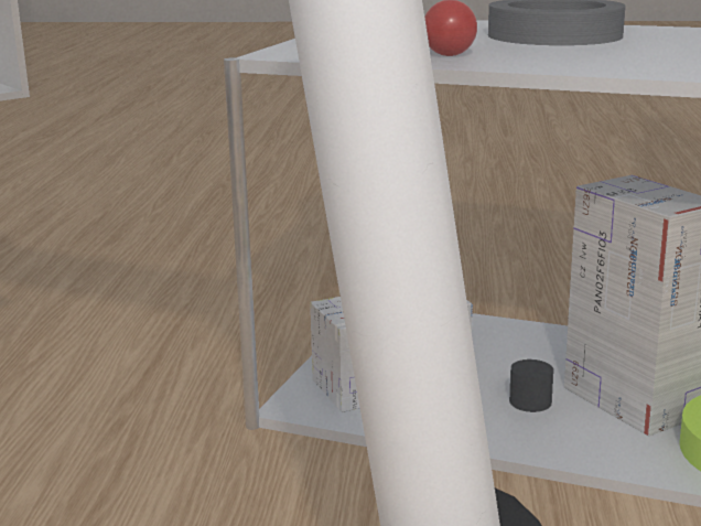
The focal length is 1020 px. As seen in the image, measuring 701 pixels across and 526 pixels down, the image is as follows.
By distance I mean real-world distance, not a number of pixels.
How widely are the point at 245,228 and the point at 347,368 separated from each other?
0.14 metres

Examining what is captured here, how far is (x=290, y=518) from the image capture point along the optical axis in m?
0.69

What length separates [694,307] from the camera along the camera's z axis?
2.468ft

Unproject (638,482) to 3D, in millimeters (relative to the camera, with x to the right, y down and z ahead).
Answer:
(201, 153, 711)

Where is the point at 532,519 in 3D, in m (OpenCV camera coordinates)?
(0.077, 0.108, 0.428)

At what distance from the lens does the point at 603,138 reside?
5.615 feet

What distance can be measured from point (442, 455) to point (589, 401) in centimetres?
46.1

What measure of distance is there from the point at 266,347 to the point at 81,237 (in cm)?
41.7

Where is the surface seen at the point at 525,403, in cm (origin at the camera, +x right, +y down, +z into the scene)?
(13.8, 11.1, 80.8)

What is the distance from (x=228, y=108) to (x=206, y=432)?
0.26 meters

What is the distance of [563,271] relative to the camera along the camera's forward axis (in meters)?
1.13

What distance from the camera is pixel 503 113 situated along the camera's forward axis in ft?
6.28

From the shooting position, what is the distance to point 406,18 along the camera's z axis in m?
0.36

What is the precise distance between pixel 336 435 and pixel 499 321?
0.840ft

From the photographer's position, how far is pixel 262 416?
31.96 inches

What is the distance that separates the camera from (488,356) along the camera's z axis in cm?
90.6

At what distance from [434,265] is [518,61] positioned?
0.35 metres

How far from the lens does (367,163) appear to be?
367mm
